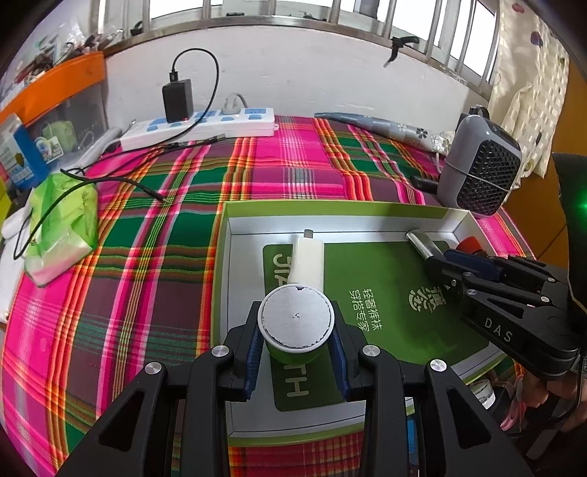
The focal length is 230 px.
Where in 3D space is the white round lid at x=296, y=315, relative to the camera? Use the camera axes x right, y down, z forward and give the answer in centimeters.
0.2, 2.9, 9.6

